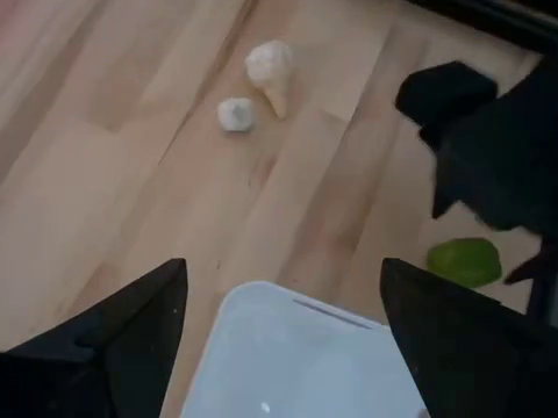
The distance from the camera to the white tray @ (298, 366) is 28.2 centimetres.
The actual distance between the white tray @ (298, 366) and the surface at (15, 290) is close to 22.5 centimetres.
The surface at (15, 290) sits 27.6 centimetres from the camera.
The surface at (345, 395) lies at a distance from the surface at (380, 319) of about 6.3 centimetres.
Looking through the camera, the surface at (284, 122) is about 34.4 centimetres away.
